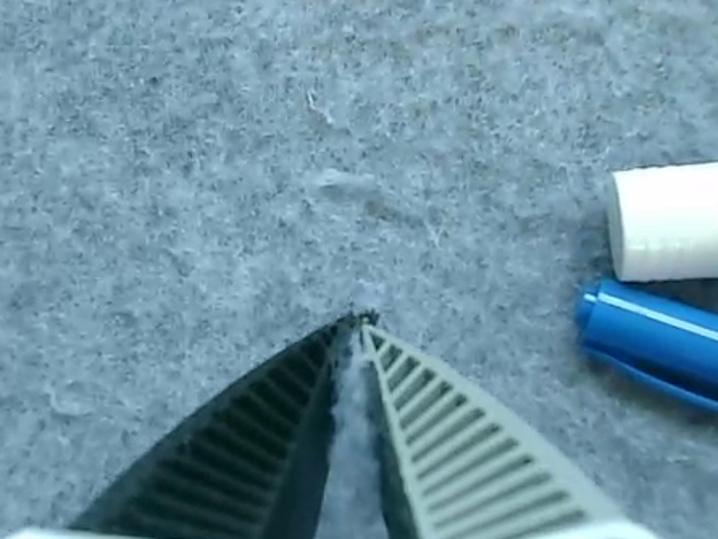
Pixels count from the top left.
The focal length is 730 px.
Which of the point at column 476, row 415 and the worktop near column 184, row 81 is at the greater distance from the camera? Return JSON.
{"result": "worktop near column 184, row 81"}
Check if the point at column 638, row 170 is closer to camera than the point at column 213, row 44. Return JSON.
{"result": true}
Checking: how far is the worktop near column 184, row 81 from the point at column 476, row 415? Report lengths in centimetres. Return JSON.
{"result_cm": 10.2}
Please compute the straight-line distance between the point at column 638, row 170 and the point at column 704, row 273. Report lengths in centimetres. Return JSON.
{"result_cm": 2.1}
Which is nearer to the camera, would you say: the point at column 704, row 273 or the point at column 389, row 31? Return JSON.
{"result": "point at column 704, row 273"}
